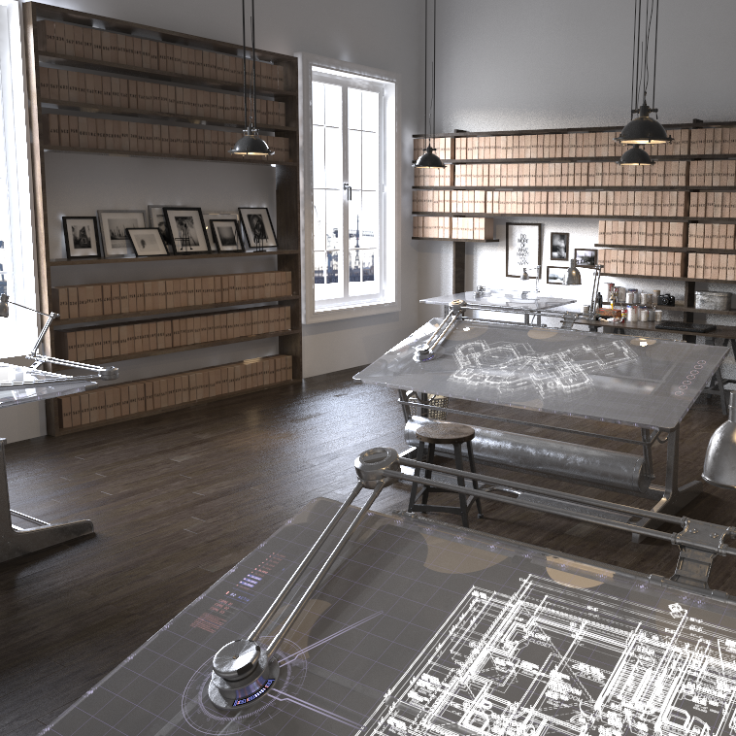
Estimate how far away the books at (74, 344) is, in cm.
640.0
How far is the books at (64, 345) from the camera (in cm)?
634.0
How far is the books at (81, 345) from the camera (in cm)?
646.2
